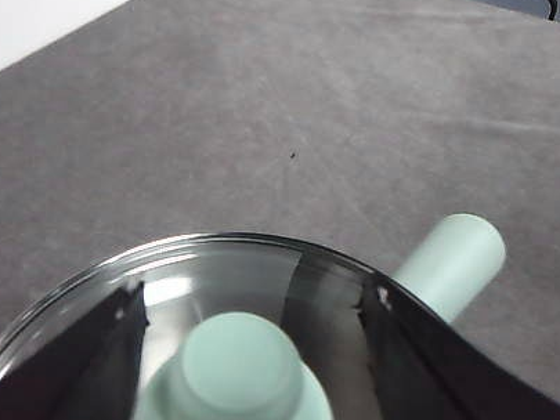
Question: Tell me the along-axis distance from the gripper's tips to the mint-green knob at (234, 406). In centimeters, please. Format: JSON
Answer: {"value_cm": 0.5}

